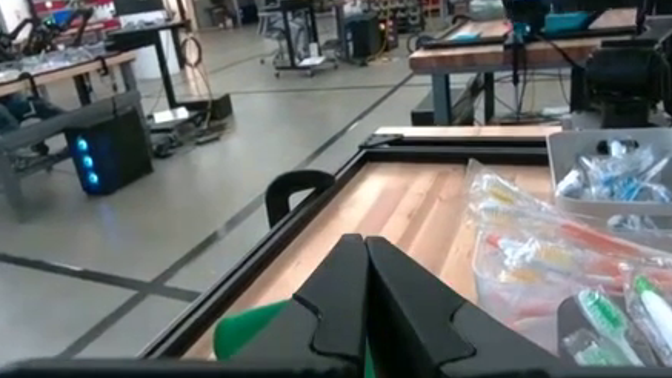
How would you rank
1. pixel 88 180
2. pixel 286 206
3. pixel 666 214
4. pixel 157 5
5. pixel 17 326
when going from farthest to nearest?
pixel 157 5, pixel 88 180, pixel 17 326, pixel 286 206, pixel 666 214

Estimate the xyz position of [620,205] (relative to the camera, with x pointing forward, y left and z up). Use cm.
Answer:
(41.3, -23.2, -1.3)

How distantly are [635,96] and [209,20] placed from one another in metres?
5.658

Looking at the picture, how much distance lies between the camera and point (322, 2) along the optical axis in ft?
18.004

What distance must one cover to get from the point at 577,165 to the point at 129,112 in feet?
11.374

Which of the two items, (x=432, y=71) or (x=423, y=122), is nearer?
(x=432, y=71)

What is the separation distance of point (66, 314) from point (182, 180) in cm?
150.8

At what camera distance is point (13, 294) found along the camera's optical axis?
2.320 m

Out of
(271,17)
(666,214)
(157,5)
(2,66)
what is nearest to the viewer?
(666,214)

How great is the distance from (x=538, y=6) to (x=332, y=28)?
5.743m

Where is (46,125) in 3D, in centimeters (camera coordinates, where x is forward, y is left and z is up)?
(320.6, 191.2, 42.1)

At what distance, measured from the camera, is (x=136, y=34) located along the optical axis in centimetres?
346.1

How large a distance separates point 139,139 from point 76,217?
771 mm

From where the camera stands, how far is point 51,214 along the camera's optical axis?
3.205m

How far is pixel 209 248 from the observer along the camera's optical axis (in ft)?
8.202

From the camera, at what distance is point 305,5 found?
18.093 ft

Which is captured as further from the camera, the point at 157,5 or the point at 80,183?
the point at 157,5

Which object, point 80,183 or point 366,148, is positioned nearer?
point 366,148

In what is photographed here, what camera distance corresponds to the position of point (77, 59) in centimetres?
295.7

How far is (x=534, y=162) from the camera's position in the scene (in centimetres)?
72.2

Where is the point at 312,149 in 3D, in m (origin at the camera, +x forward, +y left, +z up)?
(3.694, 0.175, 0.291)

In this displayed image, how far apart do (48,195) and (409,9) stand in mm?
3988

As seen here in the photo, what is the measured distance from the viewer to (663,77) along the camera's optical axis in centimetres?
61.4
